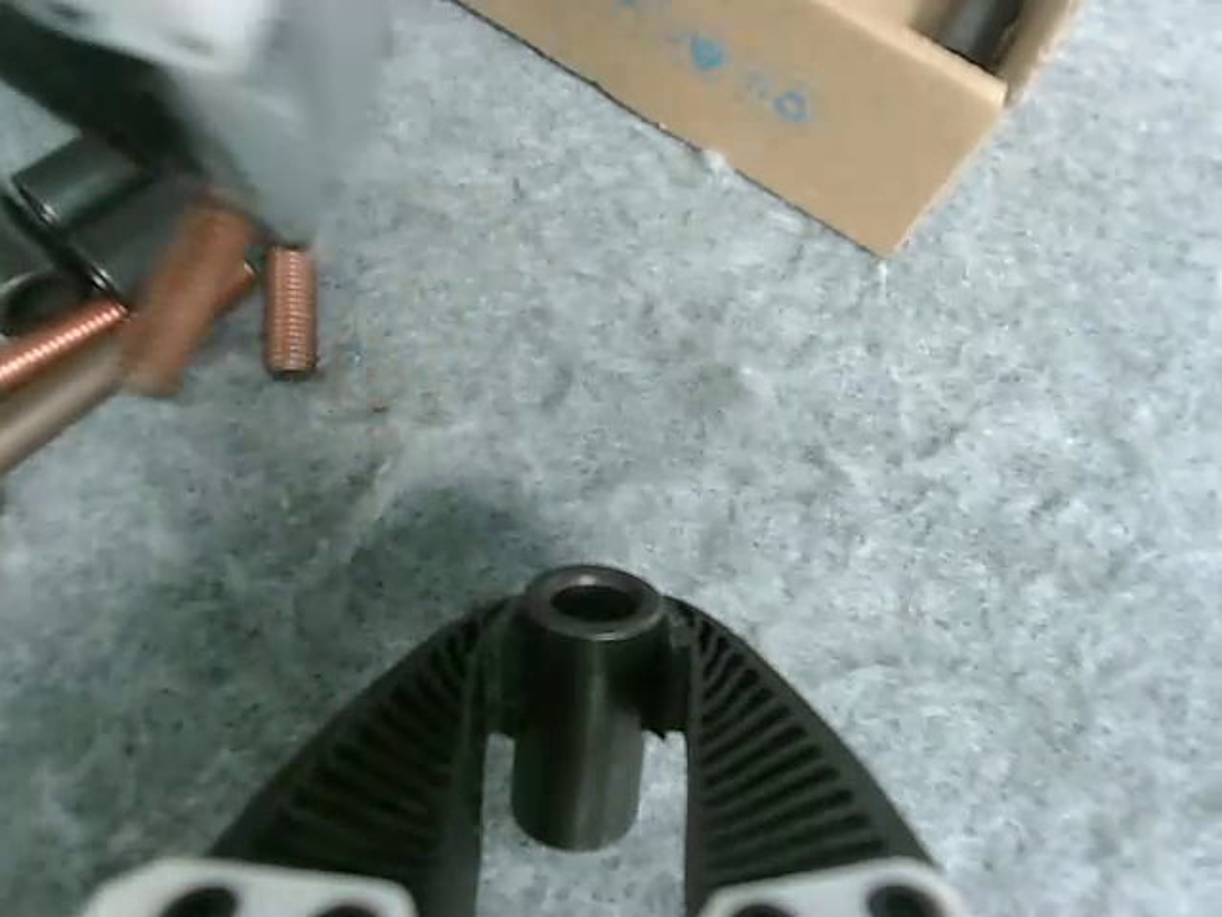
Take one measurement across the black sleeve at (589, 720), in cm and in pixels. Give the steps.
True size ~ 3.9 cm
Edges: (574, 851), (607, 569)
Apparent size = sqrt((607 - 574)**2 + (851 - 569)**2) = 284 px
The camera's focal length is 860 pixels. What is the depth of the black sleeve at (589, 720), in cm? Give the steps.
Distance from the camera = focal length * true size / apparent size = 860 * 3.9 / 284 = 11.8 cm
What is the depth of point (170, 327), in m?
0.115
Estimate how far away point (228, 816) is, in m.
0.140
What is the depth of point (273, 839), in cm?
7.7
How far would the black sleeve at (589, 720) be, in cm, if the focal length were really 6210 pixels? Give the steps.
Distance from the camera = focal length * true size / apparent size = 6210 * 3.9 / 284 = 85.3 cm
